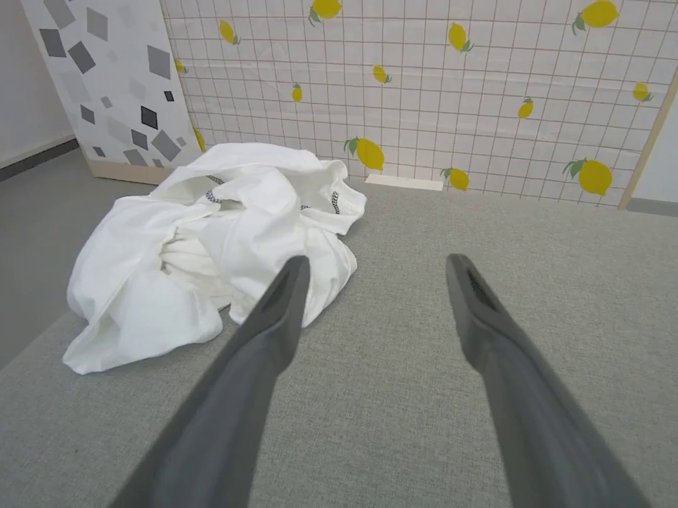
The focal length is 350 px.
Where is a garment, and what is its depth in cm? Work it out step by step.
Location: (191, 245)
Endpoints: (70, 277), (363, 213)
Size in pixels = √((363 - 70)² + (277 - 213)²) = 300 px
Physical size ≈ 25.8 cm
Depth = focal length · physical size / size in pixels = 350 · 25.8 / 300 = 30.1 cm
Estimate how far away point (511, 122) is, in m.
0.85
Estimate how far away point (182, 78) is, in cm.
100.8
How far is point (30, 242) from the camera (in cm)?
105.7
